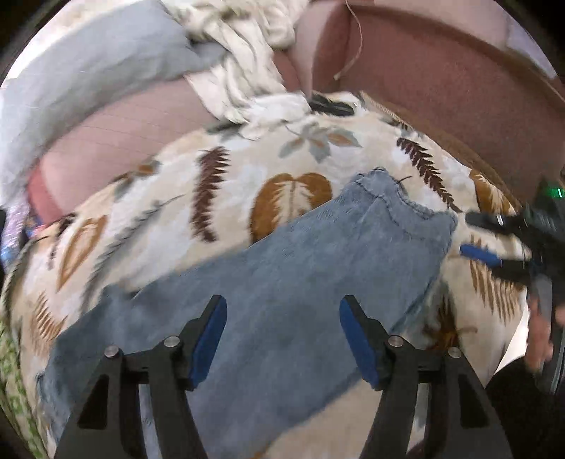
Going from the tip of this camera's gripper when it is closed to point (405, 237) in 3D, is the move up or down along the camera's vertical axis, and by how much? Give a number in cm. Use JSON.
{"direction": "up", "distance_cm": 4.3}

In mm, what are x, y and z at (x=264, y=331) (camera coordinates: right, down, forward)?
(-15, 77, 181)

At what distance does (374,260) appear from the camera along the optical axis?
21.7cm

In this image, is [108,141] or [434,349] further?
[108,141]

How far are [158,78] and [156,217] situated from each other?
0.315 m

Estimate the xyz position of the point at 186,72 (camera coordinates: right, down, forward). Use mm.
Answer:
(-205, -369, 323)

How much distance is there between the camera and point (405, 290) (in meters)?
0.191

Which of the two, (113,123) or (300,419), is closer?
(300,419)

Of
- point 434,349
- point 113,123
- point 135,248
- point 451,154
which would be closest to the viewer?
point 434,349

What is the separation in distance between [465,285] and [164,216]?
0.436 m

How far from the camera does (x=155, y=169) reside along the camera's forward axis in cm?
36.9

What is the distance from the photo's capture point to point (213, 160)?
0.363 meters

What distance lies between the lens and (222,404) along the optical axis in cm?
13.5

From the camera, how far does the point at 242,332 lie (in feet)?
0.587

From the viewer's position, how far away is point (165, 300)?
0.204 m

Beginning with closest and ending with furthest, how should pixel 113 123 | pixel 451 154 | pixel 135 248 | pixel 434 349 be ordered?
pixel 434 349
pixel 135 248
pixel 113 123
pixel 451 154

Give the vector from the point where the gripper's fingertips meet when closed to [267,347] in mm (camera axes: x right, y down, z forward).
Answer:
(-12, 53, 39)

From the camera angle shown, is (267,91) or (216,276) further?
(267,91)

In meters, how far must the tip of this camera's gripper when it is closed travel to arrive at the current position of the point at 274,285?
0.084

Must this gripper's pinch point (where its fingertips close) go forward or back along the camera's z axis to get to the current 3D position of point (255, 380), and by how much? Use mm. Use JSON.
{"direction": "forward", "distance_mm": 22}

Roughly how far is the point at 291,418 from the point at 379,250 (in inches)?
7.49

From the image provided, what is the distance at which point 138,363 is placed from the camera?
60 millimetres

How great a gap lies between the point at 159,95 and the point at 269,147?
28.2cm

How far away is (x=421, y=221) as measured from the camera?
0.226 metres

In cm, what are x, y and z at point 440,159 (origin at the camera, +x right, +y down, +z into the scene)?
(31.6, -16.8, 32.3)

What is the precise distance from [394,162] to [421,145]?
0.108 m

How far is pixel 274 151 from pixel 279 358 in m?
0.330
